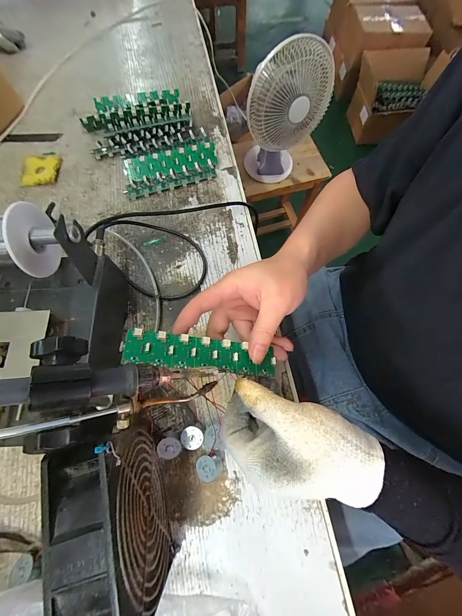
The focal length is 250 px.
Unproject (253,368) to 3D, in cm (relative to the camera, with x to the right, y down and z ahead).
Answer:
(2.1, 5.8, 24.1)

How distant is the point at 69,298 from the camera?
0.255 meters

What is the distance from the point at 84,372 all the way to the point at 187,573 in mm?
226

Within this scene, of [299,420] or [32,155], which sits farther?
[32,155]

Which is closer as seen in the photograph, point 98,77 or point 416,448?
point 416,448

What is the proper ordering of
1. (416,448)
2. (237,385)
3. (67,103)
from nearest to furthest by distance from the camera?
1. (237,385)
2. (416,448)
3. (67,103)

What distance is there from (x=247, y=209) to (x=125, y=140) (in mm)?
228

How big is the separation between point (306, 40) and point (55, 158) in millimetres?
519

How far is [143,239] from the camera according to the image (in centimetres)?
35.9

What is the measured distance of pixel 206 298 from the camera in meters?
0.241

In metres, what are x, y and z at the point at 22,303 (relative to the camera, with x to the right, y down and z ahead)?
(-0.210, -0.004, 0.257)

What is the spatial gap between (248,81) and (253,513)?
1331 millimetres

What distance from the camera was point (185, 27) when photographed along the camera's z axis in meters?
0.510

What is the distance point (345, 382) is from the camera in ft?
1.229

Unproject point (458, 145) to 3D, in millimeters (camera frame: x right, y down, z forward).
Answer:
(196, -141, 220)

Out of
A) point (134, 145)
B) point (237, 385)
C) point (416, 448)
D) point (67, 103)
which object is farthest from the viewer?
point (67, 103)

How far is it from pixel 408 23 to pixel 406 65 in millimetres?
144

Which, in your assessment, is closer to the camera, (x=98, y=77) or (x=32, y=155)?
(x=32, y=155)

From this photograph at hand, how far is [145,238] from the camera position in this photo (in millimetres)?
360

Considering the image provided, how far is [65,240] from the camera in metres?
0.227

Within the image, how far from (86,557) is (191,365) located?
0.429 ft

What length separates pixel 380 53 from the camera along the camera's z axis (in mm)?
1119

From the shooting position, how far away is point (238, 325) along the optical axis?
0.272 metres
